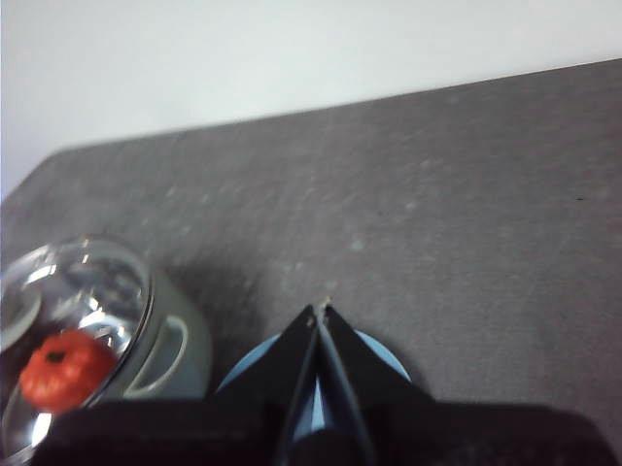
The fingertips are 28.3 cm off the work surface.
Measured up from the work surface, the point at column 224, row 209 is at 0.0 cm.
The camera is 39.2 cm above the work surface.
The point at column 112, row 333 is 4.1 cm above the work surface.
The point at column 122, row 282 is 10.0 cm above the work surface.
